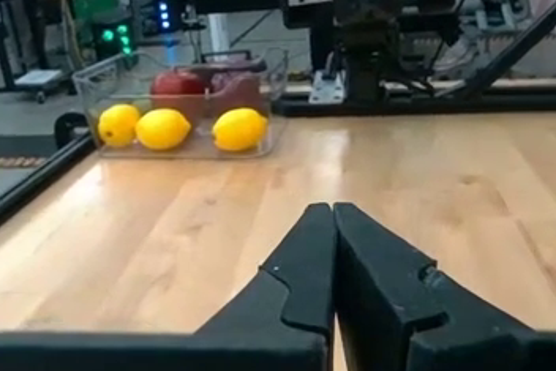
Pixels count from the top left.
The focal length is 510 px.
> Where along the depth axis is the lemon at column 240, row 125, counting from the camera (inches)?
24.4 inches
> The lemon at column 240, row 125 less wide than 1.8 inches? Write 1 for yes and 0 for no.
0
